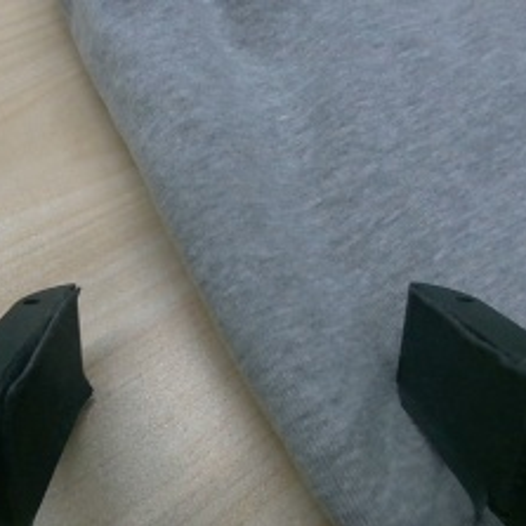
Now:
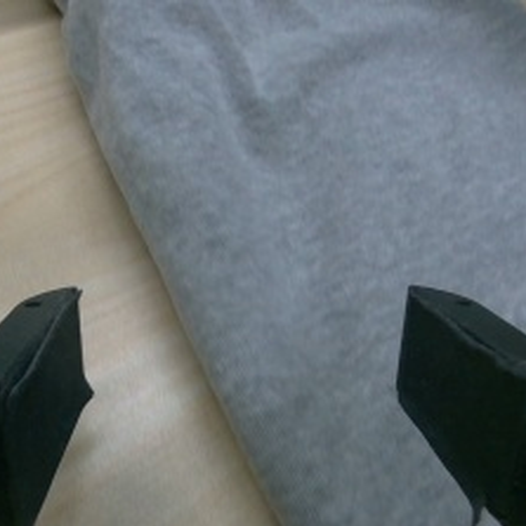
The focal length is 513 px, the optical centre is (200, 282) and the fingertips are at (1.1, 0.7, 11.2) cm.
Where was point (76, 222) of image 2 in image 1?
[62, 138]
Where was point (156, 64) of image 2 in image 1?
out of view
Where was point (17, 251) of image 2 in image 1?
[4, 169]
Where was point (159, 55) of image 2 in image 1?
out of view
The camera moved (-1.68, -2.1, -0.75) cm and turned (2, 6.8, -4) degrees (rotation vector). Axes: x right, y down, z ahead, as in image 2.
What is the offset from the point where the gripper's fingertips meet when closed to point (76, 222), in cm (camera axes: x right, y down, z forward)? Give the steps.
Same point in image 1: (62, 138)
Lens distortion: small
Corrected for the turn = (62, 138) rotated by (-2, -6.8, 4) degrees = (6, 140)
Disparity in y = 140 − 222 = -82 px
Pixels from centre = 140 − 282 = -142 px
Depth = (focal length × move down − pixels from centre × move ahead) ÷ disparity = (513 × (-2.1) − (-142) × (-0.75)) ÷ (-82) = (-1077.3 − 106.5) ÷ (-82) = -1183.8 ÷ (-82) = 14.4 cm
Right of the camera = (x − centre x) × depth ÷ focal length = (76 − 200) × 14.4 ÷ 513 = -3.5 cm
Down from the camera = (y − centre y) × depth ÷ focal length = (222 − 282) × 14.4 ÷ 513 = -1.7 cm
From the fingertips = (right, down, depth) − fingertips = (-3.5, -1.7, 14.4) − (1.1, 0.7, 11.2) = (-4.6, -2.4, 3.2) cm
Between the fingers? no
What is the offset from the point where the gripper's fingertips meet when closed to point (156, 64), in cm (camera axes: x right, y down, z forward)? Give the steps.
Same point in image 1: out of view, so can't triangulate
Estimated depth ≈ 15.1 cm
Right of the camera = (x − centre x) × depth ÷ focal length = (156 − 200) × 15.1 ÷ 513 = -1.3 cm
Down from the camera = (y − centre y) × depth ÷ focal length = (64 − 282) × 15.1 ÷ 513 = -6.4 cm
From the fingertips = (right, down, depth) − fingertips = (-1.3, -6.4, 15.1) − (1.1, 0.7, 11.2) = (-2.4, -7.1, 3.9) cm
Between the fingers? no
